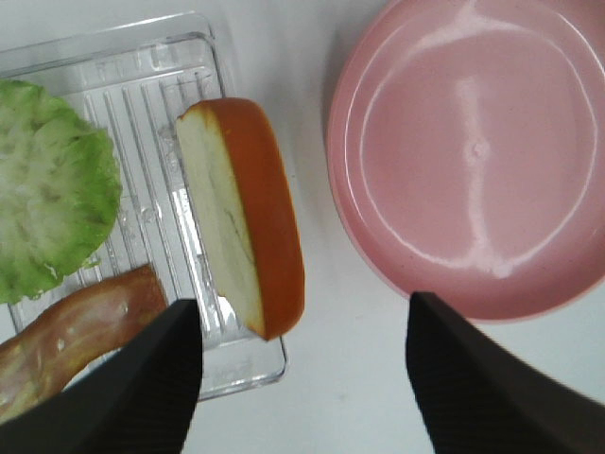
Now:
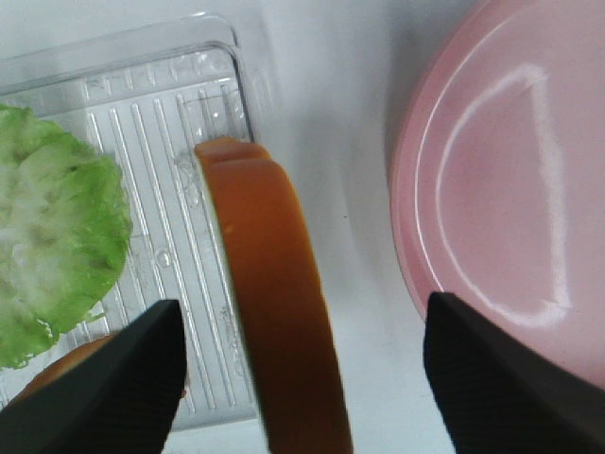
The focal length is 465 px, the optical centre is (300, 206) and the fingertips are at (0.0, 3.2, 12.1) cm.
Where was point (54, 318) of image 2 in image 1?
[59, 262]
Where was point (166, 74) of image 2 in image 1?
[151, 62]
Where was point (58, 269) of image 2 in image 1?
[62, 221]
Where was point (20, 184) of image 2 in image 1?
[35, 149]
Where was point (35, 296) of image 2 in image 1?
[44, 243]
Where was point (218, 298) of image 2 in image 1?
[194, 245]
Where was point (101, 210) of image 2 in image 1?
[97, 174]
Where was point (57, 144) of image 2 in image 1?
[63, 117]
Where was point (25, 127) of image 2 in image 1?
[40, 102]
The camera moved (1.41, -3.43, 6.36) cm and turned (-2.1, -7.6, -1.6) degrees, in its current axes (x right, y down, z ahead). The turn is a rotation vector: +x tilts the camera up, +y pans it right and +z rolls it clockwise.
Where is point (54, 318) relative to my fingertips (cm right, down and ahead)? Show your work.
Match in image 1: (59, 262)
Lens distortion: small
Without the rotation = (59, 262) rotated by (2.1, 7.6, 1.6) degrees = (132, 237)
Shift in y = 237 − 318 = -81 px
Pixels from centre = 237 − 206 = 31 px
Depth = (focal length × move down − pixels from centre × move ahead) ÷ shift = (465 × (-3.43) − 31 × 6.36) ÷ (-81) = (-1594.95 − 197.16) ÷ (-81) = -1792.11 ÷ (-81) = 22.1 cm
Right of the camera = (x − centre x) × depth ÷ focal length = (54 − 300) × 22.1 ÷ 465 = -11.7 cm
Down from the camera = (y − centre y) × depth ÷ focal length = (318 − 206) × 22.1 ÷ 465 = 5.3 cm
Offset = (right, down, depth) − fingertips = (-11.7, 5.3, 22.1) − (0.0, 3.2, 12.1) = (-11.7, 2.1, 10.0) cm
Between the fingers? no
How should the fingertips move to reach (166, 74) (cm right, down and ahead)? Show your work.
Match in image 1: (151, 62)
Lens distortion: small
Without the rotation = (151, 62) rotated by (2.1, 7.6, 1.6) degrees = (219, 45)
Shift in x = 219 − 166 = 53 px
Pixels from centre = 219 − 300 = -81 px
Depth = (focal length × move right − pixels from centre × move ahead) ÷ shift = (465 × 1.41 − (-81) × 6.36) ÷ 53 = (655.65 − (-515.16)) ÷ 53 = 1170.81 ÷ 53 = 22.1 cm
Right of the camera = (x − centre x) × depth ÷ focal length = (166 − 300) × 22.1 ÷ 465 = -6.4 cm
Down from the camera = (y − centre y) × depth ÷ focal length = (74 − 206) × 22.1 ÷ 465 = -6.3 cm
Offset = (right, down, depth) − fingertips = (-6.4, -6.3, 22.1) − (0.0, 3.2, 12.1) = (-6.4, -9.5, 10.0) cm
Between the fingers? no
